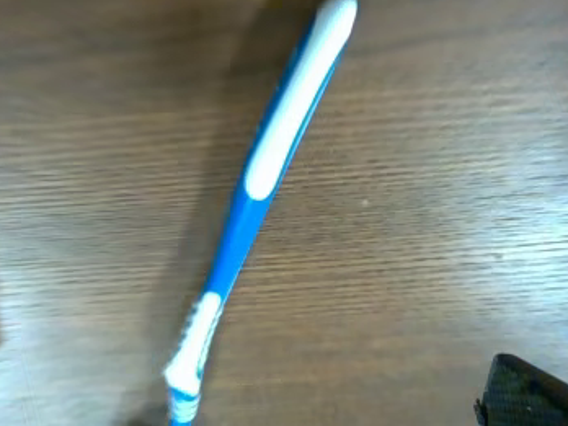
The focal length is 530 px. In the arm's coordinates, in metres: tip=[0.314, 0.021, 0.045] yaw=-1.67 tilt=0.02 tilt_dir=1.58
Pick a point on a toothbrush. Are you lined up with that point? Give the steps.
Toothbrush: pixel (319, 51)
Going straight down, the gripper lands at: (231, 249)
Gap right in the picture ≈ 0.019 m
Gap up in the picture ≈ 0.050 m
Picture right, in the arm's axes = (cos(yaw), sin(yaw)) = (cos(-1.67), sin(-1.67)) = (-0.099, -0.995)
Picture up, in the arm's axes = (-sin(yaw), cos(yaw)) = (0.995, -0.099)
Move = gap right × picture right + gap up × picture up = 0.019 × (-0.099, -0.995) + 0.050 × (0.995, -0.099) = (0.048, -0.024) m
Goal = tip + move = (0.314, 0.021) + (0.048, -0.024) = (0.362, -0.003) m
Distance to move = √(0.048² + (-0.024)²) = 0.054 m
Lined up (within 0.02 m)? 0.054 ≥ 0.02, so no
